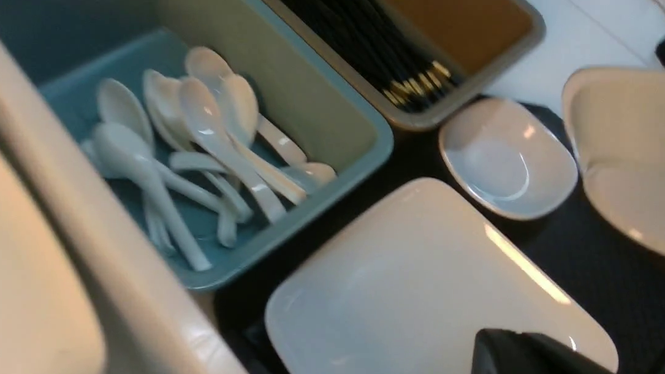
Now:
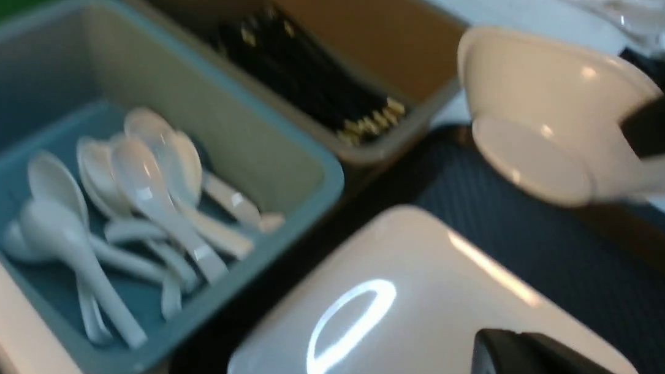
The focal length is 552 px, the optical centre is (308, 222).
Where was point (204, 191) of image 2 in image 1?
[257, 133]
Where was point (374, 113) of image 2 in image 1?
[420, 74]
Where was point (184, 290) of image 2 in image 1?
[239, 221]
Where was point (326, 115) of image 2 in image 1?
[374, 70]
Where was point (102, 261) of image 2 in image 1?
[168, 186]
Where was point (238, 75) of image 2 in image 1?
[304, 28]
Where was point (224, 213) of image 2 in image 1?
[274, 153]
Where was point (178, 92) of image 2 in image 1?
[243, 35]
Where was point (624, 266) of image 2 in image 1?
[625, 248]
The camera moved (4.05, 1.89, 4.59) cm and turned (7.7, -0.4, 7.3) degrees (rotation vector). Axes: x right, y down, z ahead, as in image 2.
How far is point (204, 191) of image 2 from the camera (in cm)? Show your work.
Same point in image 1: (257, 133)
Lens distortion: small
Corrected for the turn = (257, 133) rotated by (-7.7, 0.4, -7.3) degrees = (255, 215)
Disparity in x = 255 - 204 = 51 px
Pixels from centre = 255 - 308 = -53 px
Depth = (focal length × move right - pixels from centre × move ahead) / disparity = (552 × 4.05 - (-53) × 4.59) / 51 = (2235.6 - (-243.27)) / 51 = 2478.87 / 51 = 48.6 cm
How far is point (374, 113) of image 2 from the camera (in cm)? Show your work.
Same point in image 1: (420, 74)
Lens distortion: small
Corrected for the turn = (420, 74) rotated by (-7.7, 0.4, -7.3) degrees = (406, 138)
Disparity in x = 406 - 374 = 32 px
Pixels from centre = 406 - 308 = 98 px
Depth = (focal length × move right - pixels from centre × move ahead) / disparity = (552 × 4.05 - 98 × 4.59) / 32 = (2235.6 - 449.82) / 32 = 1785.78 / 32 = 55.8 cm
